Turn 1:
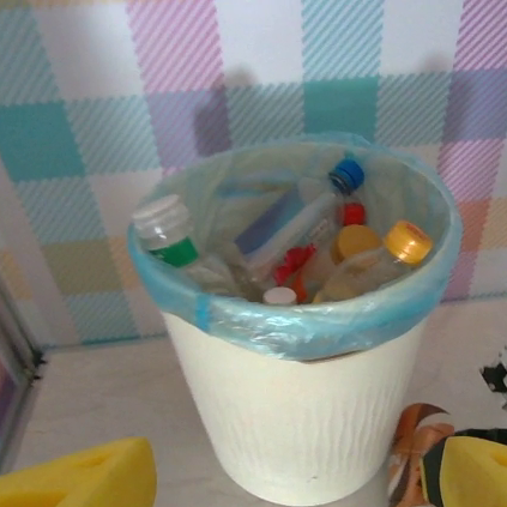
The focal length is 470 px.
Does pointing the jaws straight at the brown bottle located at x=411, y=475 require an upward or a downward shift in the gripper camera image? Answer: down
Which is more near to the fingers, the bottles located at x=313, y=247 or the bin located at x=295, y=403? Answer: the bin
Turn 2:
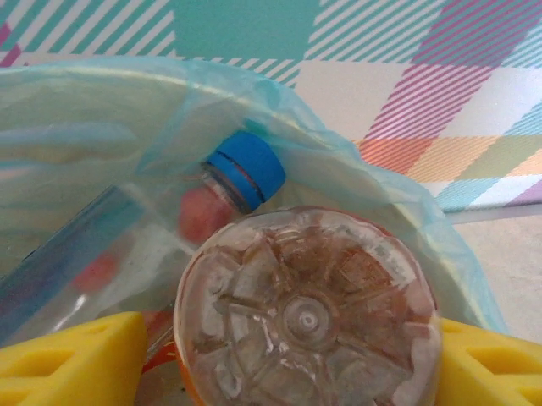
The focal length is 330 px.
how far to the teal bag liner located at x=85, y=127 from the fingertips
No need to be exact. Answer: about 5 inches
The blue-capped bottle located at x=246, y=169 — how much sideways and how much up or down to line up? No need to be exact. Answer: left by 0 inches, up by 1 inch
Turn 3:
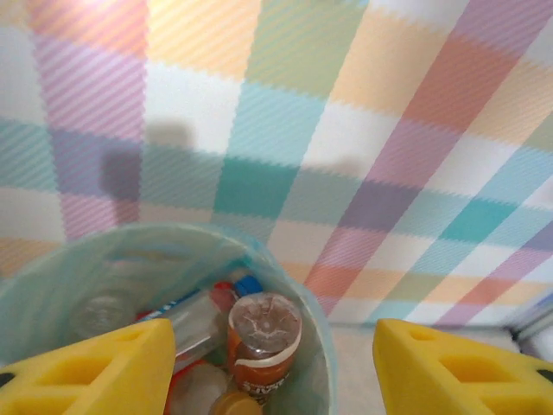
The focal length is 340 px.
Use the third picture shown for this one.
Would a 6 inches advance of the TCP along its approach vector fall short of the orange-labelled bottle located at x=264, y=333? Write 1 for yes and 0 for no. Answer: 0
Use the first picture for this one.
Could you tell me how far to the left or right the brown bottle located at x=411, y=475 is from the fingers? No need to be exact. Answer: right by 5 inches
